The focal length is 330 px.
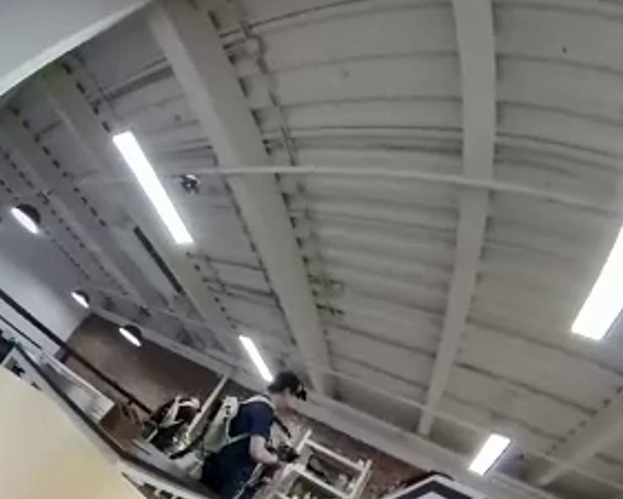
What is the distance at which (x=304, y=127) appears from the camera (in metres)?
2.50

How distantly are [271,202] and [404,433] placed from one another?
12.421ft

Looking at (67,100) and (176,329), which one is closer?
(67,100)

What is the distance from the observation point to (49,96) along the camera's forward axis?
108.64 inches

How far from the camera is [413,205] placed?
2.58 metres

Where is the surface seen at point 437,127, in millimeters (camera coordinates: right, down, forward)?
(773, -744, 2118)

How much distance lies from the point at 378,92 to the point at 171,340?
14.865 feet

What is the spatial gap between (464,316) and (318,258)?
1.43 meters

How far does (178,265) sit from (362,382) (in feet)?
9.75

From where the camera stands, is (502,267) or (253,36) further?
(502,267)

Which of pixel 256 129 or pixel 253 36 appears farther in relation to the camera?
pixel 256 129

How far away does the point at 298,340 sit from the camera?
13.051 ft

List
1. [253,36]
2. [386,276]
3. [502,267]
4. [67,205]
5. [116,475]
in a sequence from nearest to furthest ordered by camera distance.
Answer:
[116,475], [253,36], [502,267], [386,276], [67,205]

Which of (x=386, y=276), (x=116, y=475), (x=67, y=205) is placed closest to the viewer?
(x=116, y=475)

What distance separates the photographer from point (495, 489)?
12.376 feet

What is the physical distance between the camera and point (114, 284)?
4763 mm

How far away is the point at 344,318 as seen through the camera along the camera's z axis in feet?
12.87

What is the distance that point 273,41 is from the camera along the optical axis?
210.4 cm

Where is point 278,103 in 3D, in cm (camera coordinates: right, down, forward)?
(-19.7, -104.8, 243.0)

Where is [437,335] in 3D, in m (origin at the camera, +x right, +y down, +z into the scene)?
(1.288, 0.808, 3.367)

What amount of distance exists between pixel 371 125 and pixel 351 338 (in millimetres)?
2637

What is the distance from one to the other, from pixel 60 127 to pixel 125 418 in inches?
160.63

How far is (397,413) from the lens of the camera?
14.804 ft
